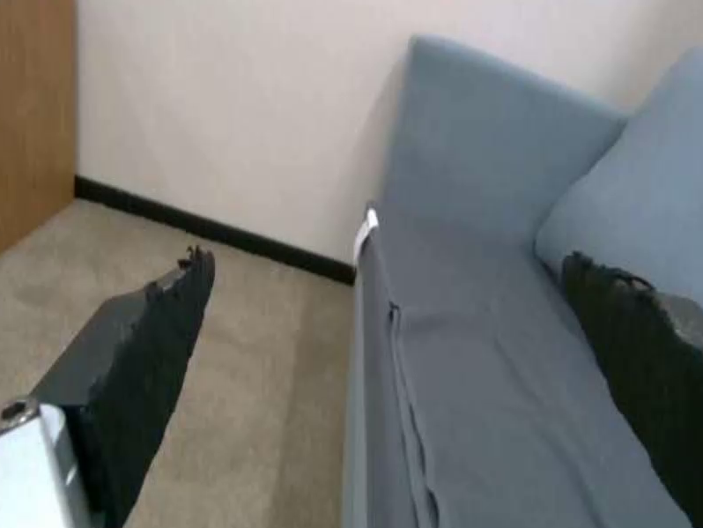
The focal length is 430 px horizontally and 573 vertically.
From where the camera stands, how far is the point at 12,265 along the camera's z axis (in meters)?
0.944

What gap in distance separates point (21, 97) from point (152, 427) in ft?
3.733

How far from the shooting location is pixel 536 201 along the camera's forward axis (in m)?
1.048

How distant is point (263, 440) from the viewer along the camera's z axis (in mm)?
817

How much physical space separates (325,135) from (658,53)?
2.942ft

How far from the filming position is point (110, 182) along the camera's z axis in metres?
1.228

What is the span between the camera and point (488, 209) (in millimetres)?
1061

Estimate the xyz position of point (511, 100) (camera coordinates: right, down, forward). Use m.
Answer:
(0.379, -0.290, 1.003)

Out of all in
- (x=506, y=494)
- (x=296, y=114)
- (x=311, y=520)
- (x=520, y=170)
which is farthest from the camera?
(x=296, y=114)

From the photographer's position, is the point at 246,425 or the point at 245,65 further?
the point at 245,65

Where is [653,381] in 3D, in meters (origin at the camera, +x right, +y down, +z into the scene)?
(0.065, 0.019, 0.090)

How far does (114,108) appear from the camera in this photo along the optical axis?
45.97 inches

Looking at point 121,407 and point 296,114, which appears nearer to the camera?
point 121,407

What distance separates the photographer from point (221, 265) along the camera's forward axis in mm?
1204

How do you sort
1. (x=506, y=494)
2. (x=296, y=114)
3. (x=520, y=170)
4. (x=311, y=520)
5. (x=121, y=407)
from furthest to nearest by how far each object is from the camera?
1. (x=296, y=114)
2. (x=520, y=170)
3. (x=311, y=520)
4. (x=506, y=494)
5. (x=121, y=407)

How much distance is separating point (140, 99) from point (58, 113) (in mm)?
194

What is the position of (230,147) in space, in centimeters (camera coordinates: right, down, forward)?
(-34.1, -24.6, 120.4)

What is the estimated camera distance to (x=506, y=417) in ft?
1.638

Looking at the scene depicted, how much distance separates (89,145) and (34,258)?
1.048ft

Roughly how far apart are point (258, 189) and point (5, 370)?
0.671 m

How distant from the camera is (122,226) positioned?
3.912 feet

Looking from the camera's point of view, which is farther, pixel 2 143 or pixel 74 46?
pixel 74 46

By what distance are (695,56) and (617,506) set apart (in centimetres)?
79.4
